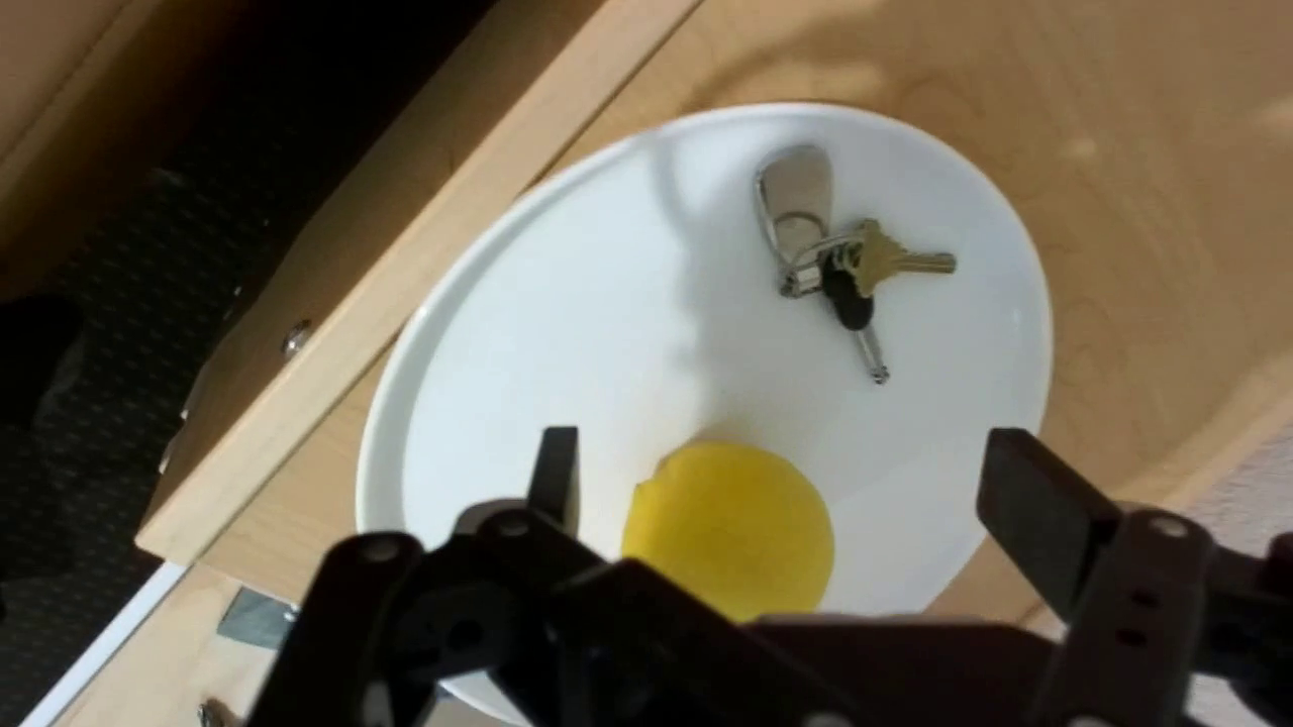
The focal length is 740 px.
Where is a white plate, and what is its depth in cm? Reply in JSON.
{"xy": [608, 324], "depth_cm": 24.1}
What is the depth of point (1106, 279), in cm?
30.8
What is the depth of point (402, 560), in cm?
10.5
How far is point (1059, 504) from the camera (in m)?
0.13
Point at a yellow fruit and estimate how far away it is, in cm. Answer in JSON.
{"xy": [729, 521], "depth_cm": 22.8}
